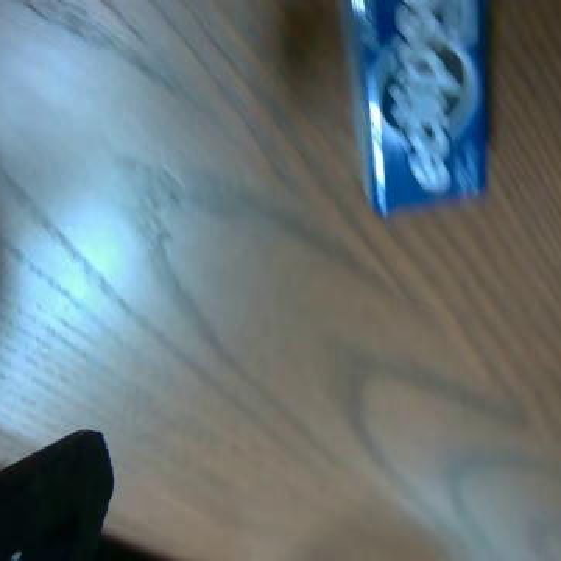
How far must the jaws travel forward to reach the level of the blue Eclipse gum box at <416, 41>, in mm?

79 millimetres

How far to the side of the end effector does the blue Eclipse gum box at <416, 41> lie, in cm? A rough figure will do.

2 centimetres right

